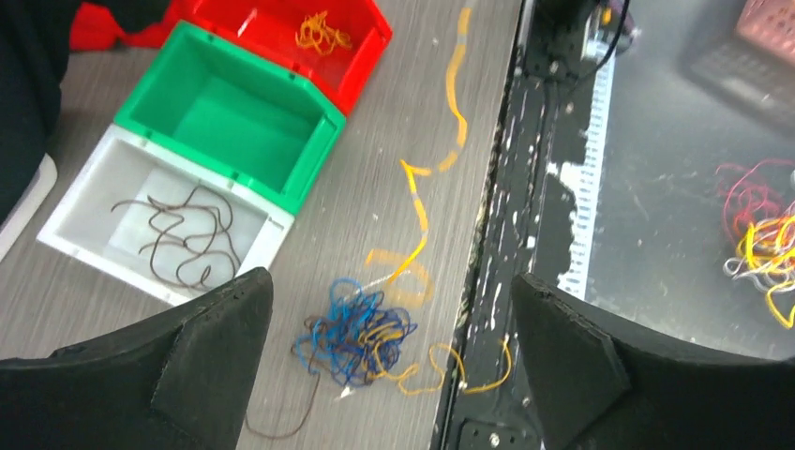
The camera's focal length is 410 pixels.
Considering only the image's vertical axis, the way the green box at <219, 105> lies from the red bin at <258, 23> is down.
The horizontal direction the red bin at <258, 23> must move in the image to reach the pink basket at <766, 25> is right.
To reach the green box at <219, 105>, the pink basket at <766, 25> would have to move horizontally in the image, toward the left.
